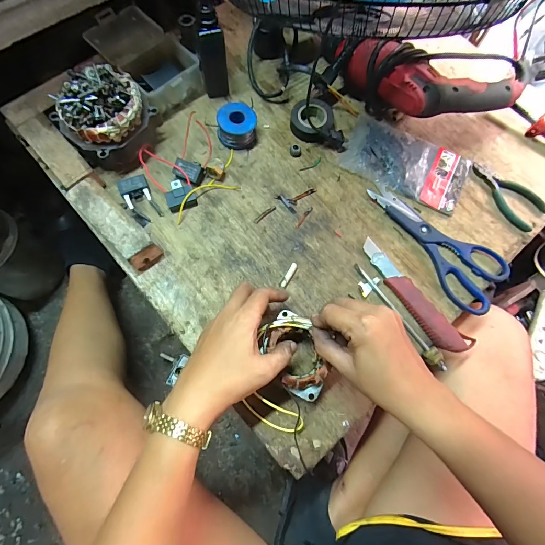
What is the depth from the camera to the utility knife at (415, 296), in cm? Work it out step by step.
Opposite edges: (362, 246), (466, 350)
Real span parallel to the image plane ≈ 17.8 cm
Span in pixels = √((466 − 362)² + (350 − 246)²) = 147 px
Focal length ≈ 340 px
Depth = focal length × real span ÷ span in pixels = 340 × 17.8 ÷ 147 = 41.2 cm
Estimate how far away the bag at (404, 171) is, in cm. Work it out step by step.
Opposite edges: (347, 140), (462, 189)
Real span parallel to the image plane ≈ 17.6 cm
Span in pixels = √((462 − 347)² + (189 − 140)²) = 125 px
Depth = focal length × real span ÷ span in pixels = 340 × 17.6 ÷ 125 = 47.9 cm
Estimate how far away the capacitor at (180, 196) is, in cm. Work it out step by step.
Opposite edges: (174, 180), (184, 209)
Real span parallel to the image plane ≈ 4.0 cm
Span in pixels = √((184 − 174)² + (209 − 180)²) = 31 px
Depth = focal length × real span ÷ span in pixels = 340 × 4.0 ÷ 31 = 43.9 cm
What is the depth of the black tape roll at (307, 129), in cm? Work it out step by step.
Opposite edges: (313, 98), (313, 143)
Real span parallel to the image plane ≈ 6.4 cm
Span in pixels = 143 − 98 = 45 px
Depth = focal length × real span ÷ span in pixels = 340 × 6.4 ÷ 45 = 48.4 cm
